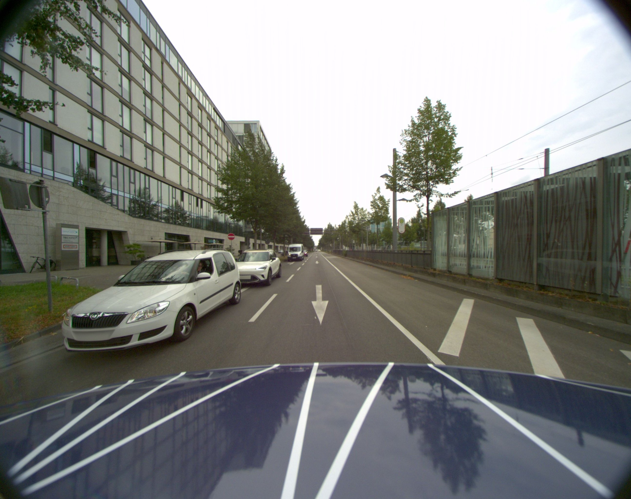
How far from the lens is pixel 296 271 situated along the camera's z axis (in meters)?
16.6

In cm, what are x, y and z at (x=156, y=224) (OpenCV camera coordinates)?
(-1892, -320, 2617)

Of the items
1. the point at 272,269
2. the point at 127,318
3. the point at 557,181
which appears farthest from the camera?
the point at 272,269

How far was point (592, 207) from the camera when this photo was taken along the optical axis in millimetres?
4351

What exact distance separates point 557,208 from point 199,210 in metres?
40.0

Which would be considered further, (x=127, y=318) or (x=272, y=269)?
(x=272, y=269)

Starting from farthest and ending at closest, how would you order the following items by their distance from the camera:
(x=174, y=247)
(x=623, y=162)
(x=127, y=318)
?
(x=174, y=247)
(x=623, y=162)
(x=127, y=318)

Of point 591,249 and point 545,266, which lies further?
point 545,266

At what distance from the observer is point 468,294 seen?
22.7 ft

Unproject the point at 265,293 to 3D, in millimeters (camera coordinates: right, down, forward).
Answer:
(-1972, 1618, 8621)

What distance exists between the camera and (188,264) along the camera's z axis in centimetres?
477

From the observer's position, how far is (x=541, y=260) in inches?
208

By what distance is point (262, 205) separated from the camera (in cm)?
2124

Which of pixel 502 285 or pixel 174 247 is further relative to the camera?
pixel 174 247

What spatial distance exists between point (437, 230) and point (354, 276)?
4.96 metres

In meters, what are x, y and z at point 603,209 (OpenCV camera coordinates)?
(5.26, -0.77, 4.07)

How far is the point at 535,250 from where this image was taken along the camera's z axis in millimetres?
5280

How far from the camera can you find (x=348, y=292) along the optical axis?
8446 millimetres

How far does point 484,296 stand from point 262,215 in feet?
53.8

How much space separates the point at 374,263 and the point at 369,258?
242 centimetres

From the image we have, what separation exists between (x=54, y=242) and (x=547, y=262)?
26.6m

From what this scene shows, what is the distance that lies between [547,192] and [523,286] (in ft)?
7.63

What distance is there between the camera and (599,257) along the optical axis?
13.5ft
